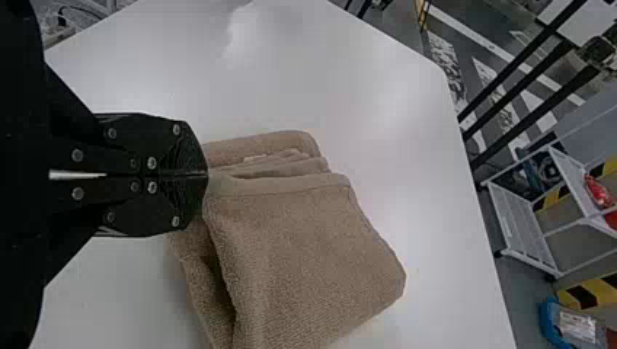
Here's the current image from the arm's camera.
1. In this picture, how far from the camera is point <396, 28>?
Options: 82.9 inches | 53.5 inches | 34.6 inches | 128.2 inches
128.2 inches
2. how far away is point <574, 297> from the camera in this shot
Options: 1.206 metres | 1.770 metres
1.770 metres
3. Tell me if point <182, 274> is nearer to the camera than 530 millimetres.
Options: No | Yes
Yes
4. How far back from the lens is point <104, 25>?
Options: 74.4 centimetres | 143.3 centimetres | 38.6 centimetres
38.6 centimetres
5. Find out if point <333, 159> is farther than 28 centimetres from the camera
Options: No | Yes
Yes
